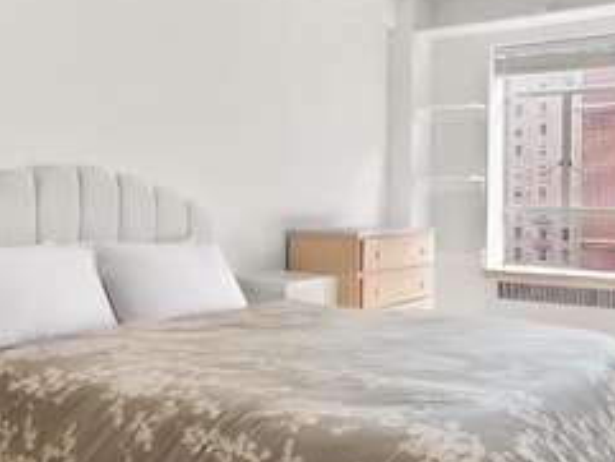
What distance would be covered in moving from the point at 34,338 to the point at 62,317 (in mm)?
133

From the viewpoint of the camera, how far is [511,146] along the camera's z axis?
17.7 ft

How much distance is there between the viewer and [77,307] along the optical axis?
2728 mm

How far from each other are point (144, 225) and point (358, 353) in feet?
5.23

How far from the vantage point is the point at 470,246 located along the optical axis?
5.47 meters

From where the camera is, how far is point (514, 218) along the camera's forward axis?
5445mm

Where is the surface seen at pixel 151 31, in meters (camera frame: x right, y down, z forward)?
(-0.75, -0.98, 3.65)

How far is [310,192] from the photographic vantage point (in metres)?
4.66

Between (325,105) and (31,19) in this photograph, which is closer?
(31,19)

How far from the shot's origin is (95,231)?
332cm

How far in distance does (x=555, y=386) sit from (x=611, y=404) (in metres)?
0.27

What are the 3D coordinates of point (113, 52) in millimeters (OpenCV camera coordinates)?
(-891, -838, 3471)

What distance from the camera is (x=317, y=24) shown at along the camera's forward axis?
15.4 ft

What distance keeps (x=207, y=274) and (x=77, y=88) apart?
1.02 meters

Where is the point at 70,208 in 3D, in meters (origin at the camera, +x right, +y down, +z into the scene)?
(-1.00, -0.10, 3.21)

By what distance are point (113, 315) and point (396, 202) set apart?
2.90 metres

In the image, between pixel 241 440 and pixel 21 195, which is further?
pixel 21 195

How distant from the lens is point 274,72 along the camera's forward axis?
4367 mm

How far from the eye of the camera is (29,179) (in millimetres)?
3072

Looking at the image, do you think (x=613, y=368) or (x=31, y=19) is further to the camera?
(x=31, y=19)

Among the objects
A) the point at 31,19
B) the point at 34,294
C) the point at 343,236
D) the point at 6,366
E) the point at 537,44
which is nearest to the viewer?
the point at 6,366

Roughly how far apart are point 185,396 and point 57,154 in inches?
70.6

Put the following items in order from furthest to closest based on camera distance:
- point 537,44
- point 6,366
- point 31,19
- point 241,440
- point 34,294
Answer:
1. point 537,44
2. point 31,19
3. point 34,294
4. point 6,366
5. point 241,440
